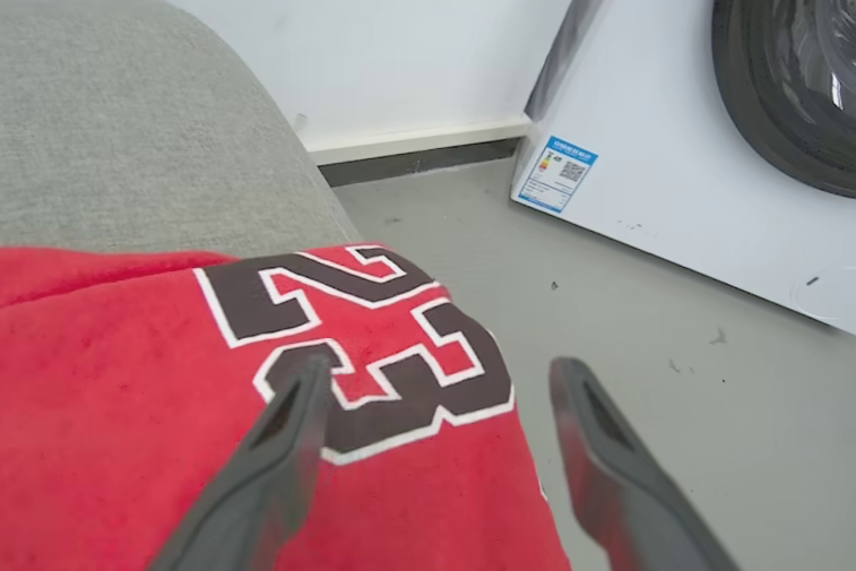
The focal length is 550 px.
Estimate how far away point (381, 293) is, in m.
0.183
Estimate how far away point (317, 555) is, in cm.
12.9
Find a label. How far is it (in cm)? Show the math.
Pixel: (565, 162)
Endpoints: (540, 207), (574, 146)
Apparent size = √((574 - 540)² + (207 - 146)²) = 70 px
True size ≈ 9.8 cm
Depth = focal length × true size / apparent size = 550 × 9.8 / 70 = 77.0 cm
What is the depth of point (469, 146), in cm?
83.1
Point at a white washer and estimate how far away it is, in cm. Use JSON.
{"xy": [676, 158], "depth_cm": 71.2}
